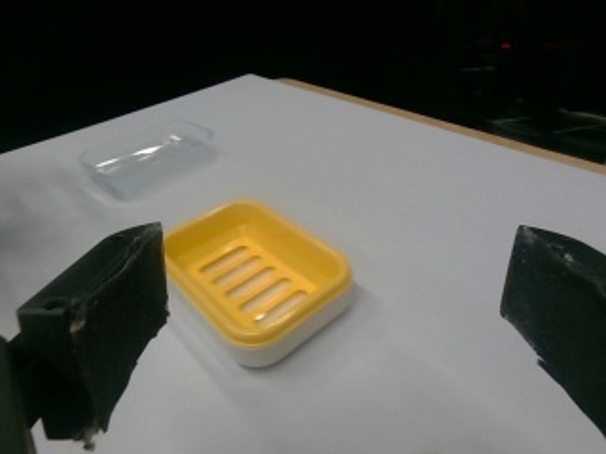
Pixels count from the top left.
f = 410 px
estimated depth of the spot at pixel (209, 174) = 45.1 cm
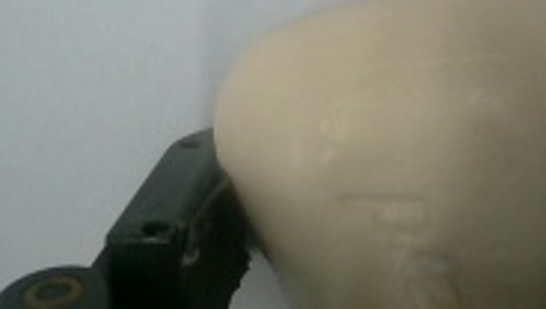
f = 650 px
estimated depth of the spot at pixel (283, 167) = 7.2 cm
